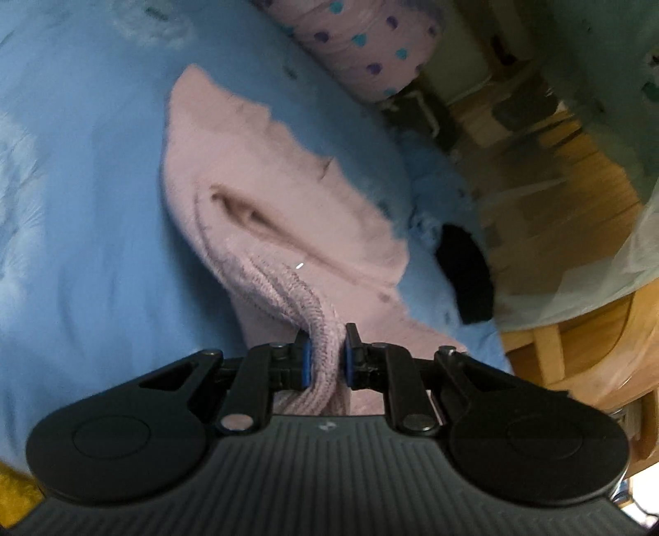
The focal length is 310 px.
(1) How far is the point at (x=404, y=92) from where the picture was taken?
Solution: 117.9 cm
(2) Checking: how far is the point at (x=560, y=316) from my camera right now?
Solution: 75.5 cm
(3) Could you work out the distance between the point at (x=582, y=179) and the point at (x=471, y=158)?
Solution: 53.2 cm
